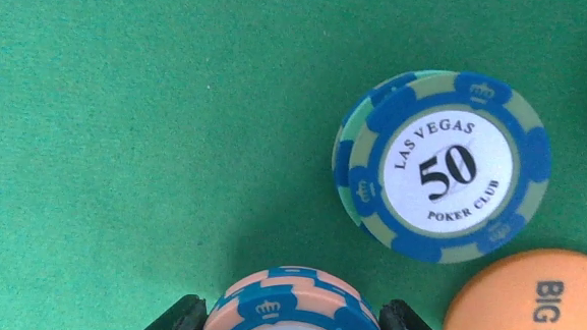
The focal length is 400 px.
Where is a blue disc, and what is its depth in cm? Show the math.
Pixel: (450, 170)
Endpoints: (358, 213), (541, 122)
Apparent size = sqrt((541 - 358)**2 + (213 - 122)**2) = 204 px
Actual size ~ 4.0 cm
Distance = focal length * actual size / apparent size = 400 * 4.0 / 204 = 7.8 cm
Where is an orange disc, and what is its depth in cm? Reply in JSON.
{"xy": [531, 323], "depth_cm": 9.8}
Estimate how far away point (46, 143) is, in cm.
10.1
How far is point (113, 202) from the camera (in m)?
0.104
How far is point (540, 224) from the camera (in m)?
0.096
